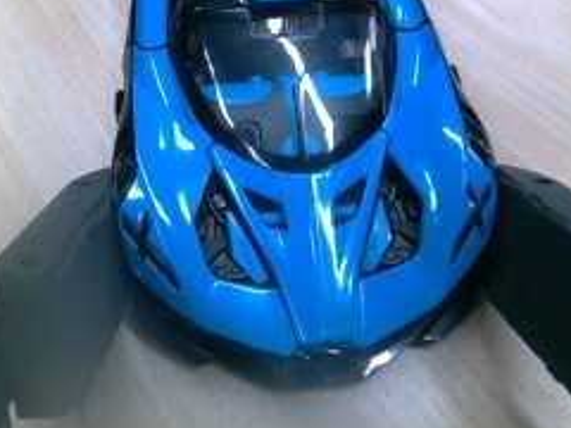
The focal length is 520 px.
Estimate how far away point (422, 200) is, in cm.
8.8
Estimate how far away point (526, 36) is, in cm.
13.6
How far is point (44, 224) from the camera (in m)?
0.073
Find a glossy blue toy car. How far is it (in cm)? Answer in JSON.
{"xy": [300, 167], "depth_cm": 9.0}
